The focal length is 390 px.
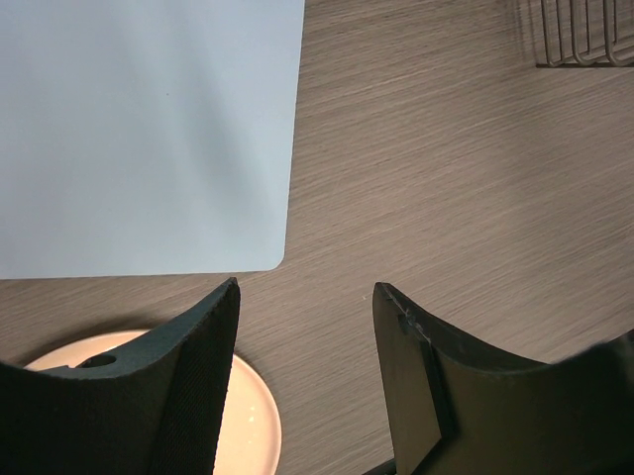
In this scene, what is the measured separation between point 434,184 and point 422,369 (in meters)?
0.251

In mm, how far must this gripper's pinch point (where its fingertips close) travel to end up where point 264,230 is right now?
110

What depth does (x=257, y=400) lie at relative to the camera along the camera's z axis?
0.297m

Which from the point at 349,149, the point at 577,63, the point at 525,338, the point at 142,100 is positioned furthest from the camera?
the point at 525,338

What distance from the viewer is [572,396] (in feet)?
0.140

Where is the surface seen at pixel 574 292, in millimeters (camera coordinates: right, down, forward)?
(265, 55, 398)

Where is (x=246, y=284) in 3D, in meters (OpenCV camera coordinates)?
(-0.052, 0.033, 0.283)

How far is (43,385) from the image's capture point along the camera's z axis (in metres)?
0.042

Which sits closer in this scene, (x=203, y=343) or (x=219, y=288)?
(x=203, y=343)

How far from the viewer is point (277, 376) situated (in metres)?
0.309

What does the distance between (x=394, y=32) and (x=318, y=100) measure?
0.075 meters

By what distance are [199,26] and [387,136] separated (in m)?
0.147

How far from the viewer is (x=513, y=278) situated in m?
0.367

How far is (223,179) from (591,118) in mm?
338

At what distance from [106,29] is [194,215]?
0.108m

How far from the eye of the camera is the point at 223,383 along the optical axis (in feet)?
0.396

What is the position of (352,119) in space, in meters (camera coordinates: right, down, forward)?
(0.025, -0.087, 0.280)

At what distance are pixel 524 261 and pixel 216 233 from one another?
28.8cm

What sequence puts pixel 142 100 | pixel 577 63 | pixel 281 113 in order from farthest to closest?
pixel 577 63 > pixel 281 113 > pixel 142 100

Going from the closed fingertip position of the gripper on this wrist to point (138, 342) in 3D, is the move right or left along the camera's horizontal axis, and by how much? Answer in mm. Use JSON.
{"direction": "left", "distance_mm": 37}

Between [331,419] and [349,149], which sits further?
[331,419]

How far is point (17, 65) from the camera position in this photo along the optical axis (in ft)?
0.638

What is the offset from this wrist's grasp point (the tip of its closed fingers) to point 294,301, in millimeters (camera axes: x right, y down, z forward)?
(-15, 29, 149)

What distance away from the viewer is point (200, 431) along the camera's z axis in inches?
3.74

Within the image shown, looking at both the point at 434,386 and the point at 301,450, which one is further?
the point at 301,450

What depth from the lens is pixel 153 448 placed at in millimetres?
67

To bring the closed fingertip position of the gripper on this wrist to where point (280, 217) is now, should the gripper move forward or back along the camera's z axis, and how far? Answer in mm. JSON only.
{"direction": "forward", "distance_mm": 105}
